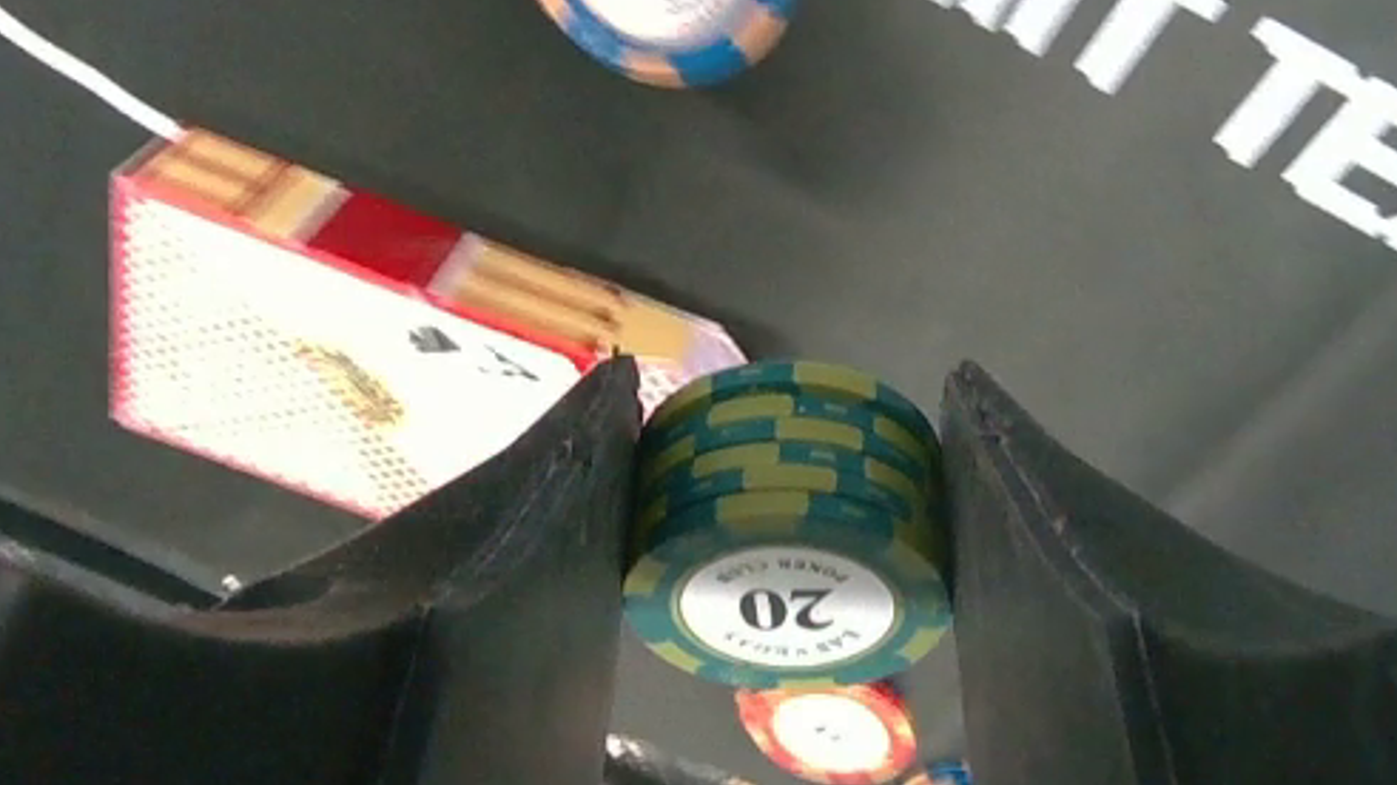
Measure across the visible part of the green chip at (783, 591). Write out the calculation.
True size ≈ 2.1 cm
Edge pixels: (627, 591), (946, 591)
Apparent size = 946 - 627 = 319 px
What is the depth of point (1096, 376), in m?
0.214
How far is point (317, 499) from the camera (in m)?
0.266
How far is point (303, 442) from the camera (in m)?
0.223
